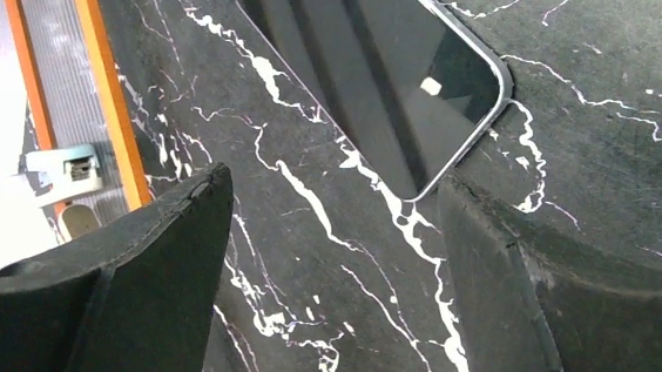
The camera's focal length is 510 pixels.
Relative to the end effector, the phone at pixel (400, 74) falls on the right.
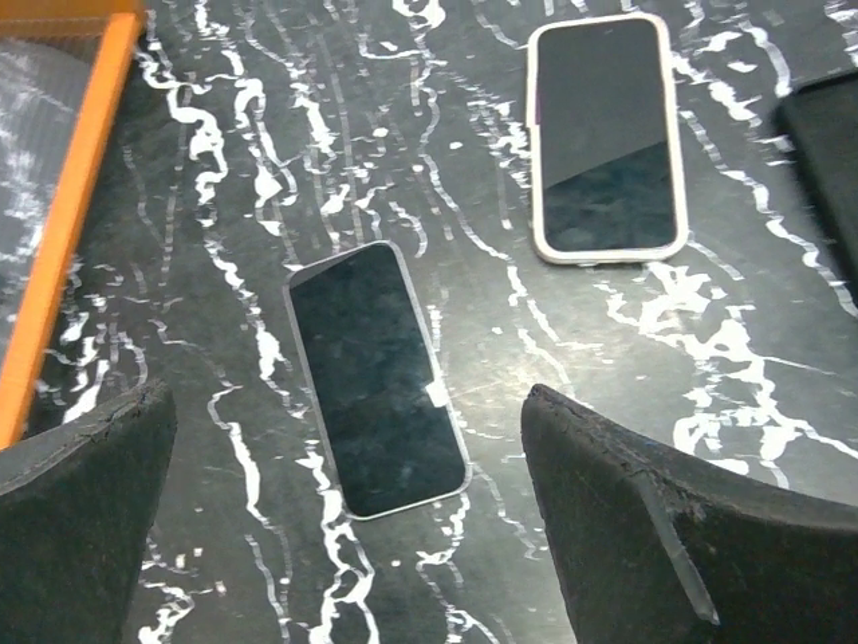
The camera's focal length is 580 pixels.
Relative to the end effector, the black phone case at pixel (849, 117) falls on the right.
